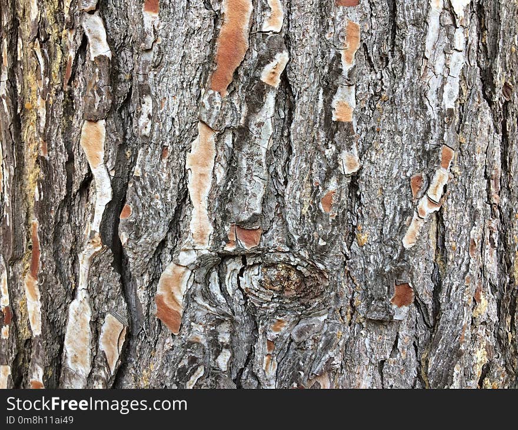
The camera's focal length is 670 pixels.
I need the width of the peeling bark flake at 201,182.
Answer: Approx. 0.8 inches
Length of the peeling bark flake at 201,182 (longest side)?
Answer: Approx. 4.3 inches
